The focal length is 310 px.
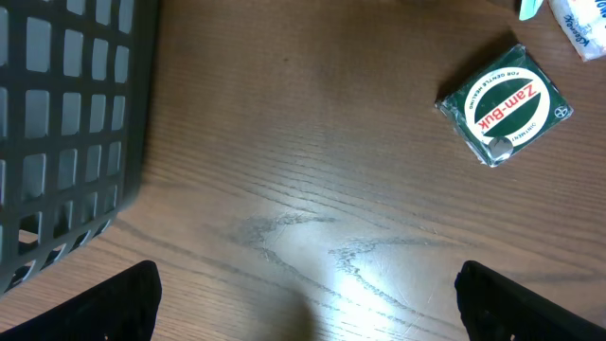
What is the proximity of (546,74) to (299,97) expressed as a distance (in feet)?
0.62

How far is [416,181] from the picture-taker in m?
0.26

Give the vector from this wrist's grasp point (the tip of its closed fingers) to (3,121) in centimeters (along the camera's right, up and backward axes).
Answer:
(-14.6, 5.8, -5.3)

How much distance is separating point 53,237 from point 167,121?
133 millimetres

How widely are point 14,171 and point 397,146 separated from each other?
0.25 metres

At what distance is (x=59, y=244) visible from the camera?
0.20m

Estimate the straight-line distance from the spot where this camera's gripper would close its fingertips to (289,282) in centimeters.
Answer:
21.1

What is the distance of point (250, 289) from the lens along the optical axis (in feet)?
0.99

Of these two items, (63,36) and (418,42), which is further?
(418,42)

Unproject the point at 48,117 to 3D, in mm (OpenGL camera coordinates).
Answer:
(-146, 30, -173)

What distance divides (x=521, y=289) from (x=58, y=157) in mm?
235

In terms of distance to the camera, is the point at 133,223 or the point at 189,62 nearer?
the point at 189,62

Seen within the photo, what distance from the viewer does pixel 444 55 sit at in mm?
238

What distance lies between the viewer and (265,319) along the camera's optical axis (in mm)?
305

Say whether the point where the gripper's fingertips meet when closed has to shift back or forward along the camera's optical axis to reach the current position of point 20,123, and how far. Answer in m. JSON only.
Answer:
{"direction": "forward", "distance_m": 0.061}

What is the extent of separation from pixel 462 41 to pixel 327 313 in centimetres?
26.2

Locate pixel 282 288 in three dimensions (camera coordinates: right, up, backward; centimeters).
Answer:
(-2.2, -11.3, -29.6)

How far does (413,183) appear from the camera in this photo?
25.8 centimetres

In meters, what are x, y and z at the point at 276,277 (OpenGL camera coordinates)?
(-0.028, -0.101, -0.295)

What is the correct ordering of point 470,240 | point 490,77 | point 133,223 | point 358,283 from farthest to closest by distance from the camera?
point 133,223 → point 358,283 → point 470,240 → point 490,77

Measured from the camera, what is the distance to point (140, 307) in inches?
3.37

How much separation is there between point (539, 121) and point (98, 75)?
12.00 inches

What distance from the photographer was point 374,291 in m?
0.28

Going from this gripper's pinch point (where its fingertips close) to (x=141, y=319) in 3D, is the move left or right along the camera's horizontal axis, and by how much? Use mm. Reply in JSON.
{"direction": "left", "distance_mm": 46}

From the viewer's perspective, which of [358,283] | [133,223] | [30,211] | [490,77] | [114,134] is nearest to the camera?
[30,211]

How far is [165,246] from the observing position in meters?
0.31
